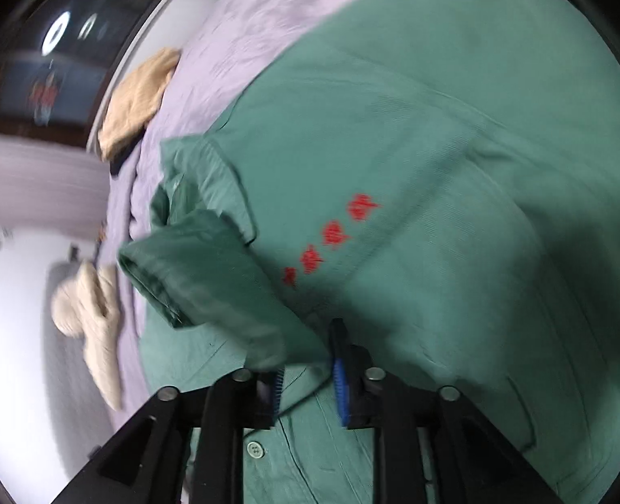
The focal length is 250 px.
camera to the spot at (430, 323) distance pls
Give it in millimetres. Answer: about 86 mm
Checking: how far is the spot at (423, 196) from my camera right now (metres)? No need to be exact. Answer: about 0.09 m
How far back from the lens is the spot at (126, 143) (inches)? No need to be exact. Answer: about 27 in
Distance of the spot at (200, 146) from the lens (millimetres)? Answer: about 200 mm
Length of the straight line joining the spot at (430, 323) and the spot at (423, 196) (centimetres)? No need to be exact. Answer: about 5 cm
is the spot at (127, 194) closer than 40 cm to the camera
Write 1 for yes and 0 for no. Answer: 0
